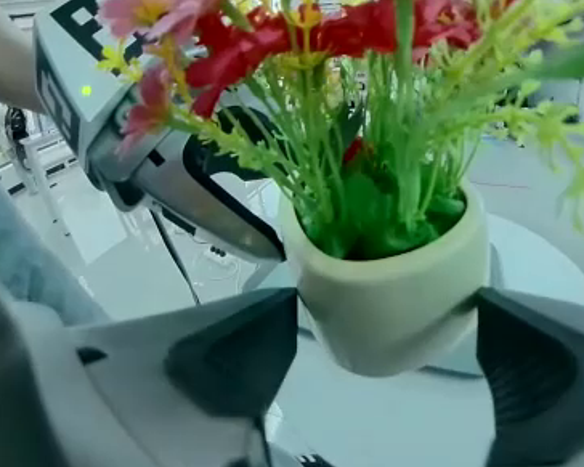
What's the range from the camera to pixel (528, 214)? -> 1.28 m.
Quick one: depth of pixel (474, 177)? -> 1.82 m.
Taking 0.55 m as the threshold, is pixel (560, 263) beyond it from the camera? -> Nope.
